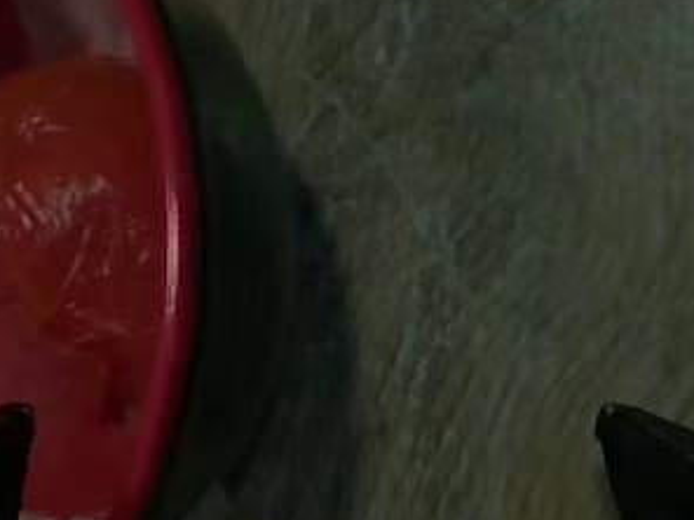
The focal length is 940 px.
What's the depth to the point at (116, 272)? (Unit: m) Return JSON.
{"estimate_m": 0.134}
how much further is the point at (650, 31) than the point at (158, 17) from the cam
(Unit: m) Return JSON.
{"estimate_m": 0.033}
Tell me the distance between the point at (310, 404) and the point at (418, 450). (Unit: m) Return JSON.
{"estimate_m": 0.020}
